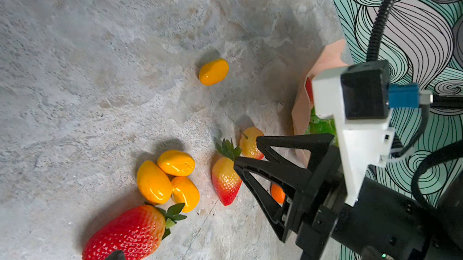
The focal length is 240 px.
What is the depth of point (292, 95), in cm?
43.6
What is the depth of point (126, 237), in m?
0.18
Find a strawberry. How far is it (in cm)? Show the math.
Pixel: (135, 233)
Edge pixels: (121, 214), (148, 254)
Size in the image = √((148 − 121)² + (254 − 214)²) = 48 px
Physical size ≈ 3.7 cm
Depth = focal length × physical size ÷ size in the image = 240 × 3.7 ÷ 48 = 18.5 cm
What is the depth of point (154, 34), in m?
0.22
